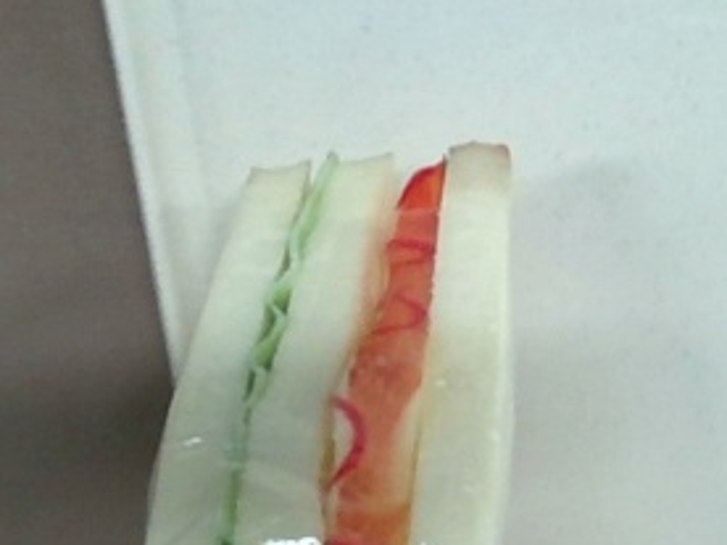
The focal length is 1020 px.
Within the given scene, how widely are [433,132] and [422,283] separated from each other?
2.53 inches

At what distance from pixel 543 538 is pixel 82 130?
0.130 metres

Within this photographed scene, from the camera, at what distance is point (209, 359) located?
0.514 ft

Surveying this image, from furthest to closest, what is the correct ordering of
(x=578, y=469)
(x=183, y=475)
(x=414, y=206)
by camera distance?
(x=578, y=469) > (x=414, y=206) > (x=183, y=475)

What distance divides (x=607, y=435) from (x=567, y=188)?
5.3cm

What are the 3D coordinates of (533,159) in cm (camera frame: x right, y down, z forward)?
(3.5, -2.3, 21.4)

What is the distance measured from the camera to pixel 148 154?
8.72 inches

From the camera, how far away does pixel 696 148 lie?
0.211 metres

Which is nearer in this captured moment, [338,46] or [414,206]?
[414,206]

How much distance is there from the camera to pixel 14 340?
22.6 cm

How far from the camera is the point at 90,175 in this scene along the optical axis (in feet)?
0.735

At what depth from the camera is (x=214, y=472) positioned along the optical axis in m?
0.141

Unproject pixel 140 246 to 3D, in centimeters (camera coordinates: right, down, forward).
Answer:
(-4.6, -0.5, 22.3)

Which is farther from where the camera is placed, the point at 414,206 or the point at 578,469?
the point at 578,469

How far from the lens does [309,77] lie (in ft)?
0.715

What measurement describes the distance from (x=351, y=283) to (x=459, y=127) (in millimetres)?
66

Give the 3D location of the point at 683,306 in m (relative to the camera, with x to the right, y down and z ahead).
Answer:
(0.067, 0.007, 0.211)

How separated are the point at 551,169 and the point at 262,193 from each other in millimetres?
63

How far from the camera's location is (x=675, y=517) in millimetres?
212

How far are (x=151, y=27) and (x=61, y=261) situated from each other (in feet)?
0.170

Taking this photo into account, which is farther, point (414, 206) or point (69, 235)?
point (69, 235)

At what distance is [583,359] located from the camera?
0.213 metres

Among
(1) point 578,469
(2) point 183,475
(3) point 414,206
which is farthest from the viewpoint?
(1) point 578,469
